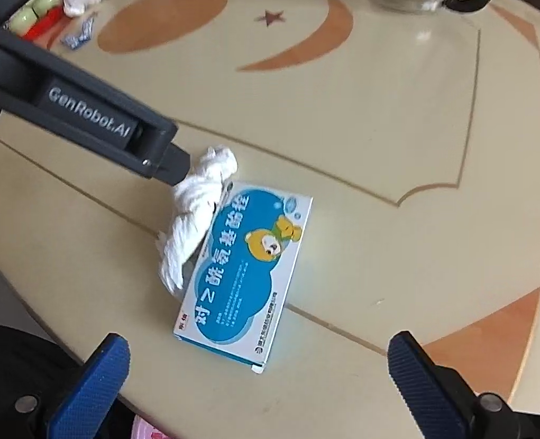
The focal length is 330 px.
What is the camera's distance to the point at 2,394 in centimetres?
21.8

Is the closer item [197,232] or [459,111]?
[197,232]

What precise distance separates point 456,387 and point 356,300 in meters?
0.124

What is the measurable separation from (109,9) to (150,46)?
23.2 cm

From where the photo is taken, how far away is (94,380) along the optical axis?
0.077m

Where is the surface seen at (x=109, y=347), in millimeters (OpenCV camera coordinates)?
(-52, 41, 90)

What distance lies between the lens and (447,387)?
71 millimetres

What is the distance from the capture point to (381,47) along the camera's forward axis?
29.8 cm

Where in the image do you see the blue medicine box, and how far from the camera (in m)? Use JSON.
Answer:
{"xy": [243, 274], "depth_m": 0.189}

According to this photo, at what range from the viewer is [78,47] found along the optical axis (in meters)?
0.393

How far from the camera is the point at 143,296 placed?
0.210 metres

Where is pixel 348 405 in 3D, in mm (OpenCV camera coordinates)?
(48, 109, 167)

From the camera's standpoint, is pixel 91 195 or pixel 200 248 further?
pixel 91 195

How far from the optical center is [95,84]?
0.297ft

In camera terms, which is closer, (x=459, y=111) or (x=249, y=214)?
(x=249, y=214)

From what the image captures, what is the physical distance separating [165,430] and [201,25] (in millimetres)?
423

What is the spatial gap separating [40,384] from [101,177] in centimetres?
26.2

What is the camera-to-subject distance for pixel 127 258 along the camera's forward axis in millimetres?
224
